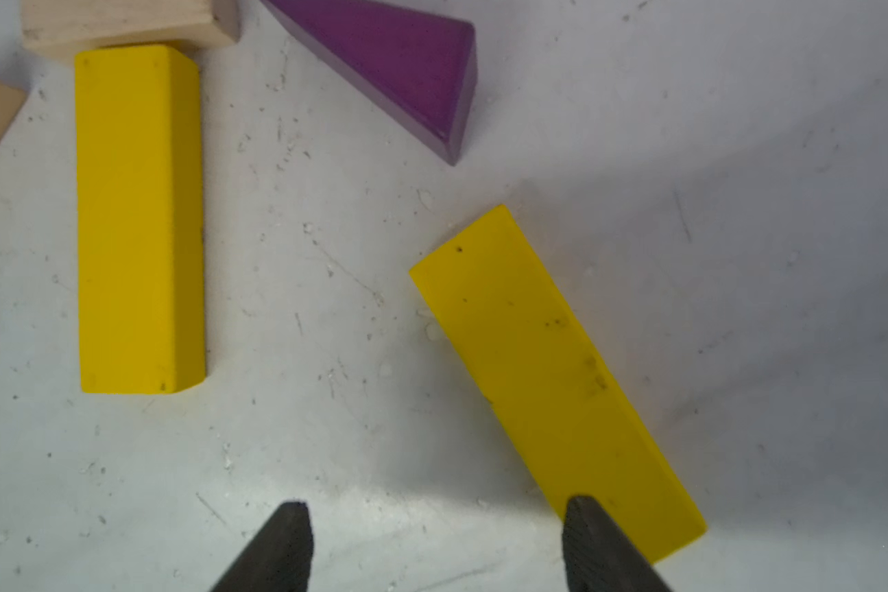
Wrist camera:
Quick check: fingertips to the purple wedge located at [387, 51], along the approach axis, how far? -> 2.2 inches
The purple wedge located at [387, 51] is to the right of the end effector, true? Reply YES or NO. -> NO
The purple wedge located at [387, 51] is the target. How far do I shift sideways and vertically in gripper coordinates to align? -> 0.5 inches left, then 3.2 inches up
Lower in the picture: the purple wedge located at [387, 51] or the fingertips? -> the fingertips
